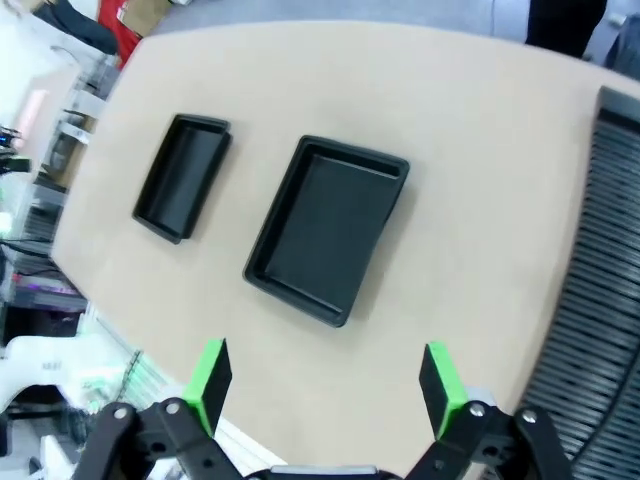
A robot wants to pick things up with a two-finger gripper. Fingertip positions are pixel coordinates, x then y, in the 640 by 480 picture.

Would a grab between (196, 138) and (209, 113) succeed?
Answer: Yes

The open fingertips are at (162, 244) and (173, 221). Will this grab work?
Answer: Yes

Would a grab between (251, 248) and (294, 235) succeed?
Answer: Yes

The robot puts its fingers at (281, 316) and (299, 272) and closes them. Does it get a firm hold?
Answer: Yes

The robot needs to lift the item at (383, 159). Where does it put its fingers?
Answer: [[363, 244], [391, 255]]

